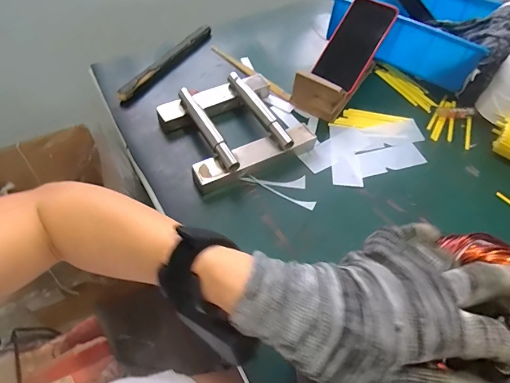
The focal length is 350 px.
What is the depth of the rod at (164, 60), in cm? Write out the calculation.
Endpoints: (118, 99), (210, 28)
Actual size ≈ 22.1 cm
Size in the image = √((210 - 118)² + (99 - 28)²) = 116 px
Depth = focal length × actual size / size in the image = 350 × 22.1 / 116 = 66.7 cm
